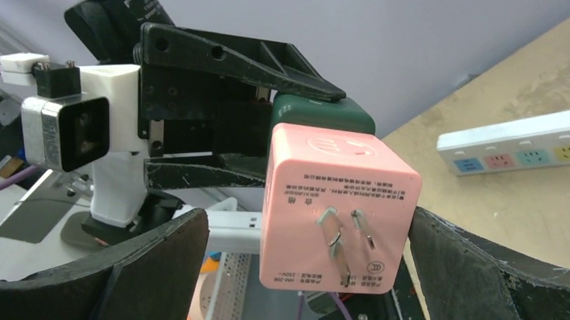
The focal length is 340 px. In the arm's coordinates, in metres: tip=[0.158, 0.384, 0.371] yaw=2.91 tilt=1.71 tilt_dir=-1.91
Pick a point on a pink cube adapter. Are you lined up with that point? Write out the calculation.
Pink cube adapter: pixel (337, 200)
Where the gripper would land if it went straight down: (306, 216)
Error right in the image ≈ 0.020 m
Error up in the image ≈ -0.008 m (as if seen from straight overhead; perspective puts the point's pixel above the landing spot)
Image right, in the arm's axes = (cos(yaw), sin(yaw)) = (cos(2.91), sin(2.91)) = (-0.973, 0.230)
Image up, in the arm's axes = (-sin(yaw), cos(yaw)) = (-0.230, -0.973)
Move = error right * image right + error up * image up = 0.020 * (-0.973, 0.230) + (-0.008) * (-0.230, -0.973) = (-0.018, 0.012) m
New position = tip + move = (0.158, 0.384) + (-0.018, 0.012) = (0.140, 0.396) m
Length of the move = sqrt((-0.018)^2 + 0.012^2) = 0.022 m
Lined up (within 0.02 m)? 0.022 >= 0.02, so no
